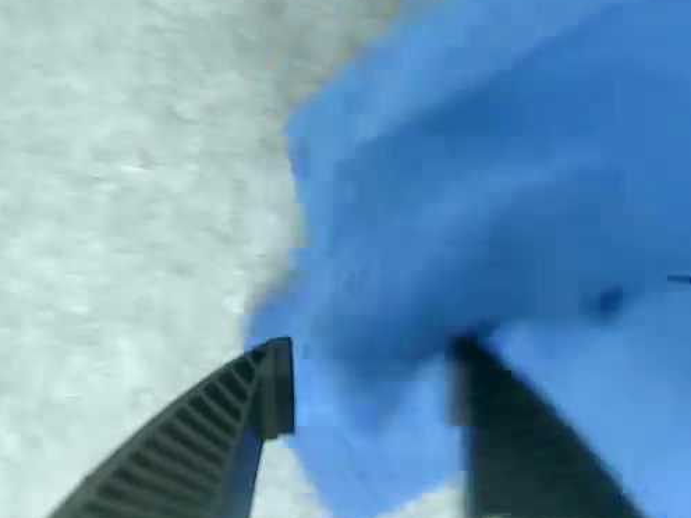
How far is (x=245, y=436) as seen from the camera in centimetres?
10.6

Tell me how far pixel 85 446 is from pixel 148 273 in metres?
0.093

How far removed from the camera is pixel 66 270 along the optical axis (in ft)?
0.851

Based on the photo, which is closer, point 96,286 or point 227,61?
point 227,61

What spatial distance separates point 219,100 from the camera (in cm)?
21.3

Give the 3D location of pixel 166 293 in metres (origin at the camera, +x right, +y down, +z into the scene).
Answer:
(-0.069, 0.013, 0.240)

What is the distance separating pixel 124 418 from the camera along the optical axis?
26.4 cm

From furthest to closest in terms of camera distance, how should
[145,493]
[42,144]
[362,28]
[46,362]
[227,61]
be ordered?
[46,362]
[42,144]
[227,61]
[362,28]
[145,493]

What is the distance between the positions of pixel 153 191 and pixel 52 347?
0.308 ft

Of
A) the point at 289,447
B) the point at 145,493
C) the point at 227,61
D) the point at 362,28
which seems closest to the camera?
the point at 145,493

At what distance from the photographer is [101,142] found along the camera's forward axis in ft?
0.780

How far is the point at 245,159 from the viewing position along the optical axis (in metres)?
0.214

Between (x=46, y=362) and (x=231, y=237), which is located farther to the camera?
(x=46, y=362)

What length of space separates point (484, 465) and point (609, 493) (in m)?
0.017

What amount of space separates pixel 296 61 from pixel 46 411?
19.7cm

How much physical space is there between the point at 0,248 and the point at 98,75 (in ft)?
0.315

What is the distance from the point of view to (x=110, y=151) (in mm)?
237

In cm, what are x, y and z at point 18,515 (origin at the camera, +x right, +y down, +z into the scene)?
(-16.0, 12.6, 30.8)

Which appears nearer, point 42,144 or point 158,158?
point 158,158

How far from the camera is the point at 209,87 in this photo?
0.213 meters

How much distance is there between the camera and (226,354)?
23.5 centimetres

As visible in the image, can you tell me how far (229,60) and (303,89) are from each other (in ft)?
0.096

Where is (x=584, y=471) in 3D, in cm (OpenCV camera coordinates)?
(3.4, 3.0, 9.0)
